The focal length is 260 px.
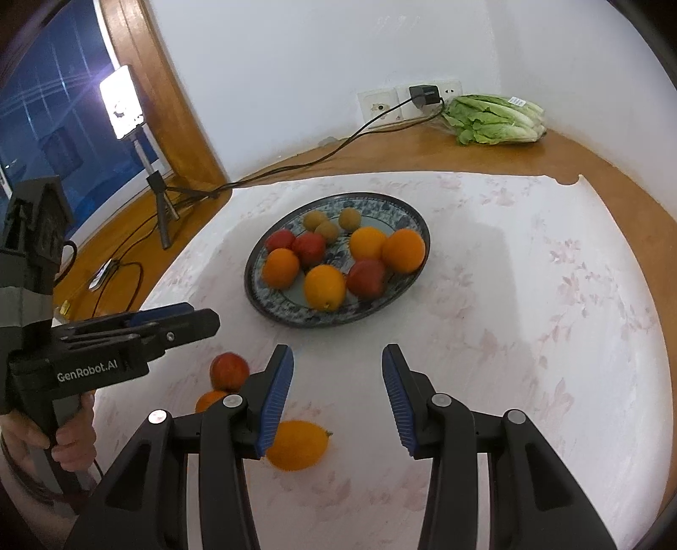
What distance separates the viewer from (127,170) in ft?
1.742

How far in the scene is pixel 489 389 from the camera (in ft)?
0.442

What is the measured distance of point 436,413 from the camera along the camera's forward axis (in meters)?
0.071

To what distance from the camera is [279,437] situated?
0.417 feet

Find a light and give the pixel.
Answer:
[123,102]

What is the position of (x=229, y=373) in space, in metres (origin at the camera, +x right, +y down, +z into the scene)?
(-0.077, 0.063, 0.165)

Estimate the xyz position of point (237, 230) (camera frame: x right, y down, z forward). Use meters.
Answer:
(-0.142, -0.076, 0.342)

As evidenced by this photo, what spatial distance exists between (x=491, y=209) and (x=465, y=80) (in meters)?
0.493

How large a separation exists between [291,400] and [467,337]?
13.0cm

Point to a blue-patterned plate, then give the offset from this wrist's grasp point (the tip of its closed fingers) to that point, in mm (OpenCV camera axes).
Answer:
(406, 212), offset (66, -107, 114)

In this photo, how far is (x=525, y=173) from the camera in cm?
27.7

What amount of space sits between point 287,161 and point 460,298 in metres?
0.471

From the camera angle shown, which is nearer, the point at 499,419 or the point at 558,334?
the point at 499,419

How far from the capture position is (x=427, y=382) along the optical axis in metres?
0.089

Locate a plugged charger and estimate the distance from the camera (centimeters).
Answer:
(423, 95), 40.5 centimeters

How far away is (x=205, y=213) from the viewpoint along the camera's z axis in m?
0.452

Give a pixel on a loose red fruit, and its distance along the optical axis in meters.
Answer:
(229, 370), 0.166 meters

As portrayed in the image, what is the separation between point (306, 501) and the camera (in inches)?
4.65

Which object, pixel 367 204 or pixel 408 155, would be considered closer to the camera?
pixel 367 204

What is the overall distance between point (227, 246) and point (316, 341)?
0.205 meters

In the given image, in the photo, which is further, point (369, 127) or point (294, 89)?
point (369, 127)
